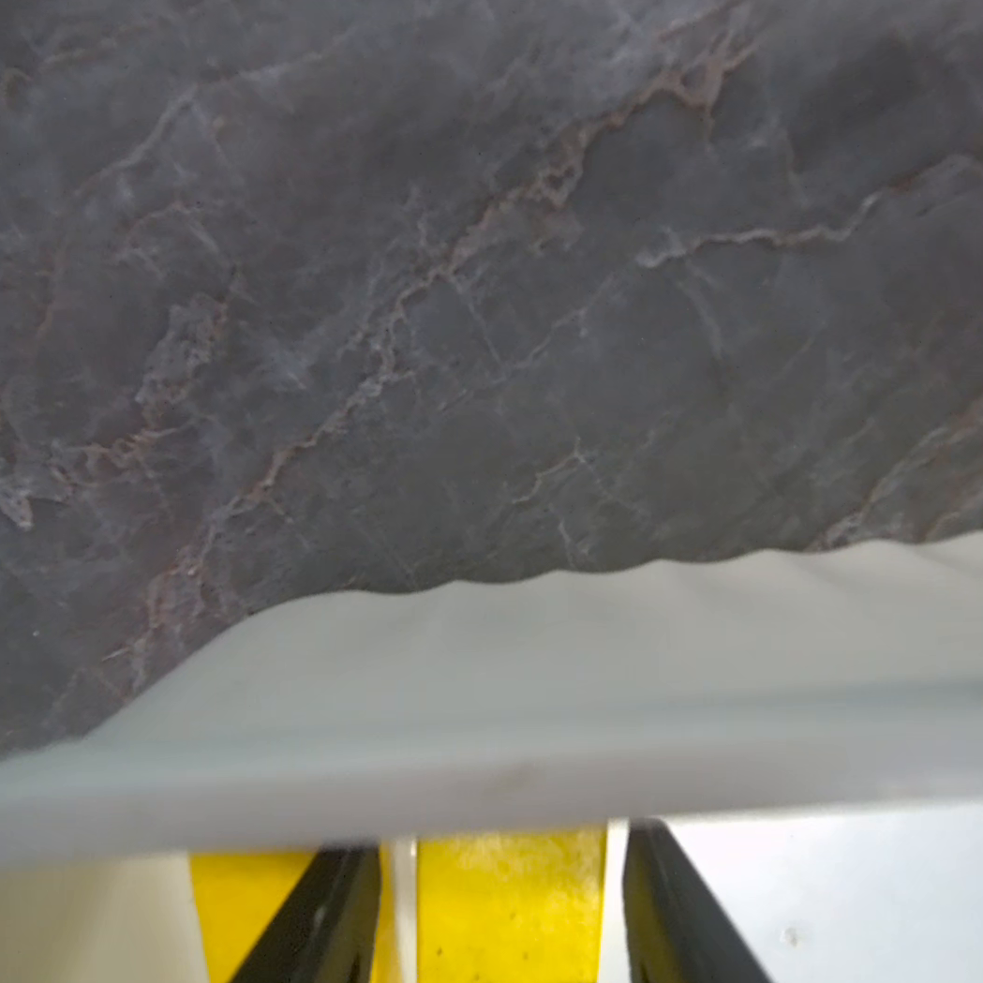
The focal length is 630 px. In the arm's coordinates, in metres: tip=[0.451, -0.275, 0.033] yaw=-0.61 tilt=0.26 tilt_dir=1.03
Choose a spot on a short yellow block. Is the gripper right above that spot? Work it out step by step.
Short yellow block: pixel (508, 933)
Spot straight below the gripper: (495, 784)
Gap right in the picture ≈ 0.002 m
Gap up in the picture ≈ -0.020 m
Picture right, in the arm's axes = (cos(yaw), sin(yaw)) = (cos(-0.61), sin(-0.61)) = (0.820, -0.573)
Picture up, in the arm's axes = (-sin(yaw), cos(yaw)) = (0.573, 0.820)
Move = gap right · picture right + gap up · picture up = 0.002 · (0.820, -0.573) + (-0.020) · (0.573, 0.820) = (-0.010, -0.018) m
Target = tip + move = (0.451, -0.275) + (-0.010, -0.018) = (0.441, -0.293) m
Distance to move = √((-0.010)² + (-0.018)²) = 0.021 m
Lined up (within 0.02 m)? 0.021 ≥ 0.02, so no
